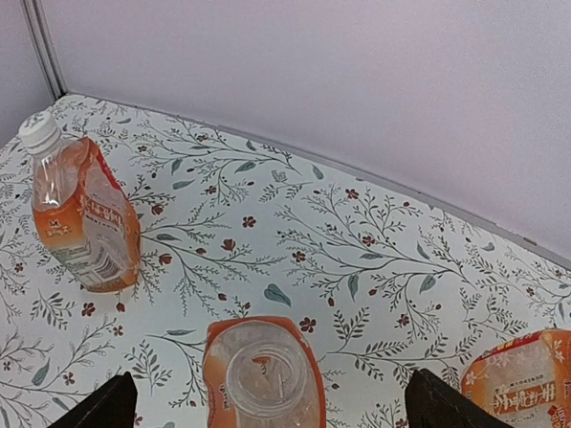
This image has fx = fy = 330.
<question>If one sentence says the white cap at (38,131) is not left of centre and another says the white cap at (38,131) is not right of centre, which sentence is wrong, the second or the first?</question>
<answer>the first</answer>
<question>From the wrist camera's view, which side of the white cap at (38,131) faces toward the gripper: right or left?</question>
<answer>right</answer>
